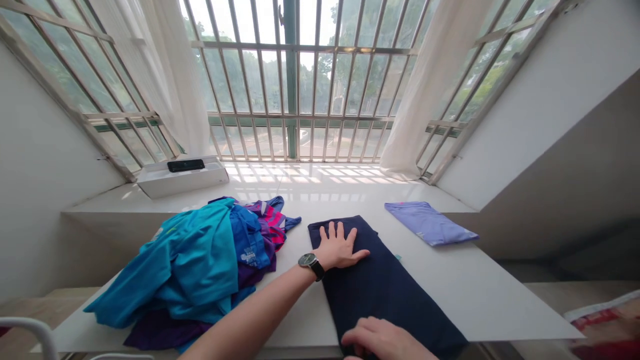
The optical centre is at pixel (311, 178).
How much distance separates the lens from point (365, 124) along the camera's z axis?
1070mm

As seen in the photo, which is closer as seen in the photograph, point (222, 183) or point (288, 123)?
point (222, 183)

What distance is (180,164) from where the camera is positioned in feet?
2.86

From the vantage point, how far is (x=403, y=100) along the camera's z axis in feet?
2.93

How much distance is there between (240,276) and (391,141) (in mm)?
1114

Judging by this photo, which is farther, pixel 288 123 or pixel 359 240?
pixel 288 123

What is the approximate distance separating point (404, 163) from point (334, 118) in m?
0.60

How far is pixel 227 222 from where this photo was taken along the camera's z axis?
1.264ft

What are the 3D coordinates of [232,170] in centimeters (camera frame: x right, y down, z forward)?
(-57.8, -8.0, 113.4)

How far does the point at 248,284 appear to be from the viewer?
31.9 centimetres

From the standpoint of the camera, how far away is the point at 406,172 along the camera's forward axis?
3.306 ft

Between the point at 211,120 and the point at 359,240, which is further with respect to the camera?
the point at 211,120

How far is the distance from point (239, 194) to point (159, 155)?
747 millimetres

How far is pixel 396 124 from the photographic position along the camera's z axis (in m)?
0.95

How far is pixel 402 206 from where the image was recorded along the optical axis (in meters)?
0.58

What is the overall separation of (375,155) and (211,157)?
1.16 metres

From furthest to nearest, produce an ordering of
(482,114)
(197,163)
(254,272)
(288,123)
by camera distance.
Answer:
(288,123)
(197,163)
(482,114)
(254,272)

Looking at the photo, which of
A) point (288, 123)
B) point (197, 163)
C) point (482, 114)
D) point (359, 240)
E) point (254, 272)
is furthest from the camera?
point (288, 123)

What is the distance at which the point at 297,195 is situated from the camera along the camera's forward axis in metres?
1.55

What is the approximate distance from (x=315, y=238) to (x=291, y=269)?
153 millimetres

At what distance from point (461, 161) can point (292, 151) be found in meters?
1.03

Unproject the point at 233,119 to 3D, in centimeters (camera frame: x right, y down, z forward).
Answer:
(-52.1, -52.2, 102.6)

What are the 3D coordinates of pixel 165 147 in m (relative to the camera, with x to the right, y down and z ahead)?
(-1.065, -0.310, 1.126)
